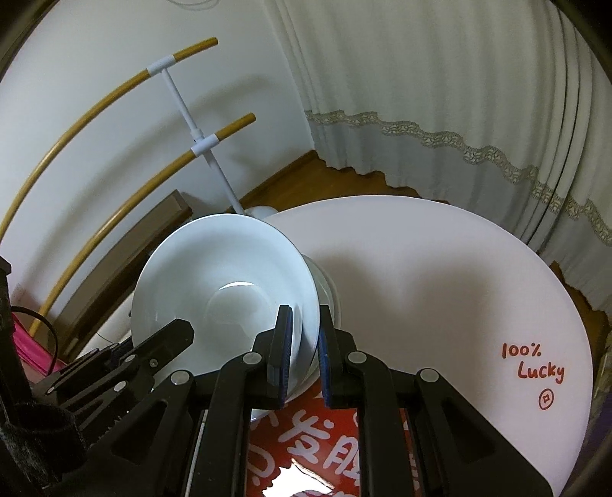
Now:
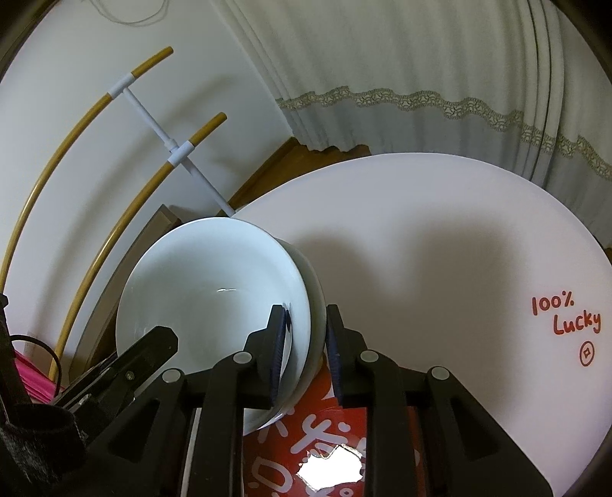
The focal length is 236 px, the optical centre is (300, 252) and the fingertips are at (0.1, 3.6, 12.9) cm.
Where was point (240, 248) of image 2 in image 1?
[257, 246]
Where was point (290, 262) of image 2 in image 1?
[304, 266]
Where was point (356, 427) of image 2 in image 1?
[340, 426]
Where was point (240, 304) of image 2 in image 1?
[251, 299]
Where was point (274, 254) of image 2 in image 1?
[290, 256]
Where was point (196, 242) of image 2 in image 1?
[215, 235]
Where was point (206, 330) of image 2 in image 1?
[216, 322]
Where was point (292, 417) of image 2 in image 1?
[284, 410]
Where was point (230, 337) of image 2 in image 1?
[239, 333]
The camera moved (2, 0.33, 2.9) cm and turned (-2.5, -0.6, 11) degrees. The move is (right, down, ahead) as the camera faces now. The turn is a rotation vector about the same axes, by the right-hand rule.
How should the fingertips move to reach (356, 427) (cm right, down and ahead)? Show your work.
In image 1: (340, 426)
Lens distortion: too large to triangulate
Depth ≈ 12.5 cm
Right of the camera ≈ 3.9 cm
Down from the camera ≈ 12.0 cm
Offset = (right, down, depth) − fingertips = (3.9, 12.0, 12.5) − (0.1, 3.6, 12.9) = (3.8, 8.4, -0.4) cm
Between the fingers? no
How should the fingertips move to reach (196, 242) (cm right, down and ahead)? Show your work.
In image 1: (215, 235)
Lens distortion: too large to triangulate
Depth ≈ 15.1 cm
Right of the camera ≈ -7.1 cm
Down from the camera ≈ -0.7 cm
Offset = (right, down, depth) − fingertips = (-7.1, -0.7, 15.1) − (0.1, 3.6, 12.9) = (-7.2, -4.3, 2.2) cm
Between the fingers? no
